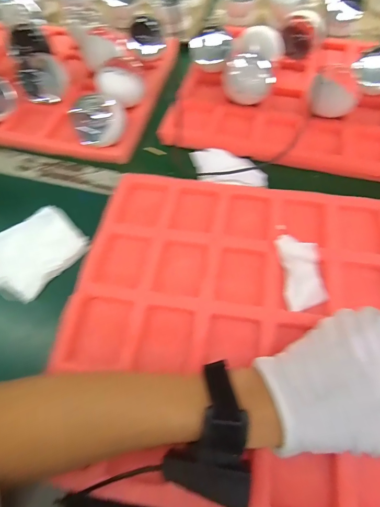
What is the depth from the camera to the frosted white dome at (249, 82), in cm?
49.1
